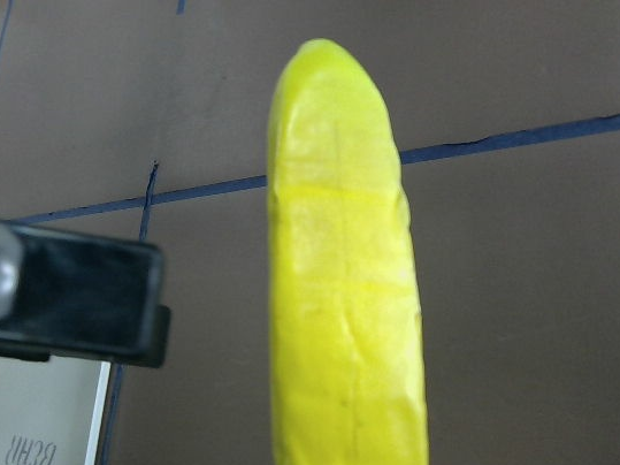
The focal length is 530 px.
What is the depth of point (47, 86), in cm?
67.7
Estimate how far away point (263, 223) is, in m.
0.423
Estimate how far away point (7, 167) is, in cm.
68.8
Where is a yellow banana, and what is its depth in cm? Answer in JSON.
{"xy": [349, 409], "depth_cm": 12.2}
